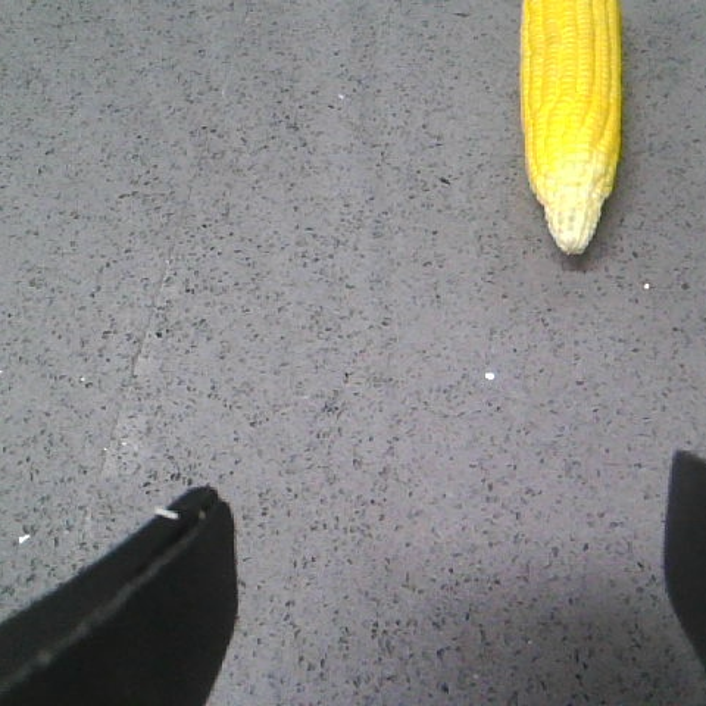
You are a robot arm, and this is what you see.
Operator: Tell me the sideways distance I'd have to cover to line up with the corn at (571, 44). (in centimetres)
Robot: 5.7 centimeters to the right
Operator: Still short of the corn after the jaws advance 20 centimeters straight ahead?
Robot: yes
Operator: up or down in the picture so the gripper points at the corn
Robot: up
